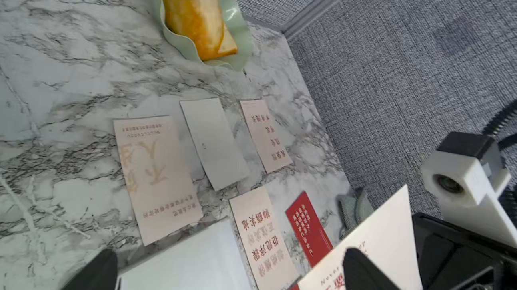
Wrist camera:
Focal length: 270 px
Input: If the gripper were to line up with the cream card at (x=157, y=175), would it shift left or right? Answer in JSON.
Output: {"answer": "left"}
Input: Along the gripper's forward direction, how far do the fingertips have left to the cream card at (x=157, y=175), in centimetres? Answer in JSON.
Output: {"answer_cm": 20.7}
